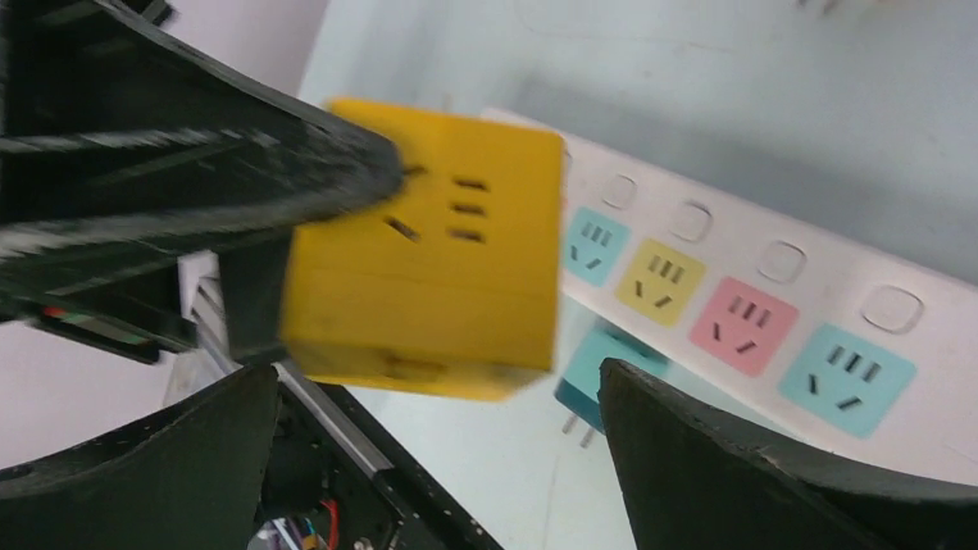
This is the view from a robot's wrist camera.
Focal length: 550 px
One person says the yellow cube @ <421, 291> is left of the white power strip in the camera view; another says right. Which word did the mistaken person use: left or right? right
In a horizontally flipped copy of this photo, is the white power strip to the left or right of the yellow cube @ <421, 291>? left
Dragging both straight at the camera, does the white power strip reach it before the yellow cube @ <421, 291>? no
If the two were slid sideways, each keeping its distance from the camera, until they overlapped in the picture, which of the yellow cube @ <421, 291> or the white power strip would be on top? the yellow cube
